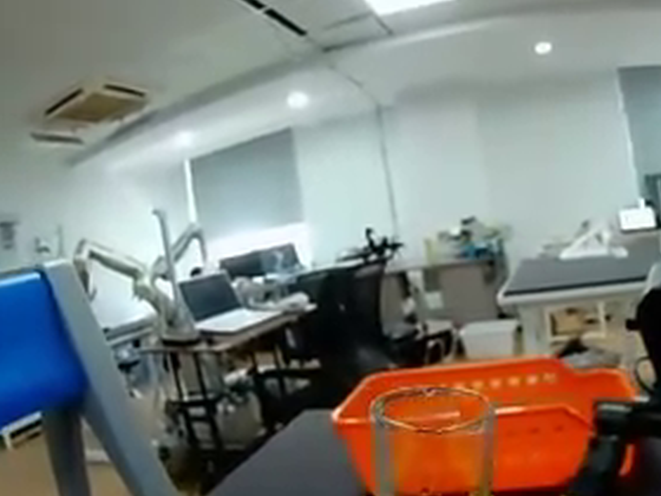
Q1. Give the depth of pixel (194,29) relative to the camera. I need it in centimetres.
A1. Relative to the camera, pixel (194,29) sits at a depth of 310.5 cm.

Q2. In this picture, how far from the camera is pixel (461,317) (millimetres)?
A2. Seen from the camera, pixel (461,317) lies at a depth of 3792 mm.

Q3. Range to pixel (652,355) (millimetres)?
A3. Seen from the camera, pixel (652,355) lies at a depth of 218 mm.

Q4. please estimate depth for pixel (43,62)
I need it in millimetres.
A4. The estimated depth of pixel (43,62) from the camera is 2850 mm.

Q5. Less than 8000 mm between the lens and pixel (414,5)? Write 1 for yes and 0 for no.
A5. 1

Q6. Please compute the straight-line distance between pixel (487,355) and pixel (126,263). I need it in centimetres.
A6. The segment joining pixel (487,355) and pixel (126,263) has a length of 253.7 cm.

